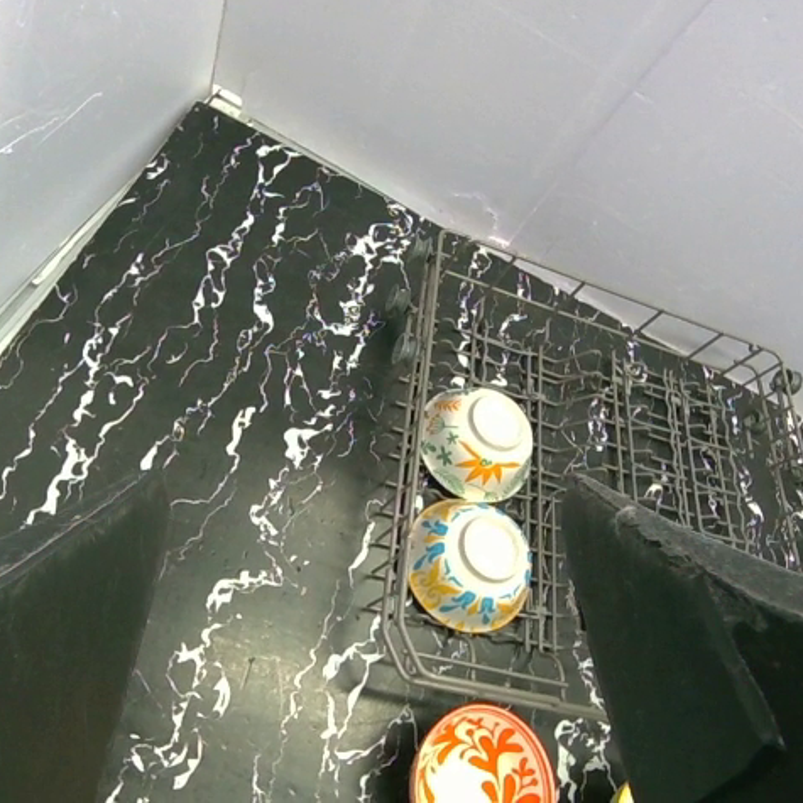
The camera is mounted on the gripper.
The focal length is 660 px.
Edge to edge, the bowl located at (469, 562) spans 104 mm.
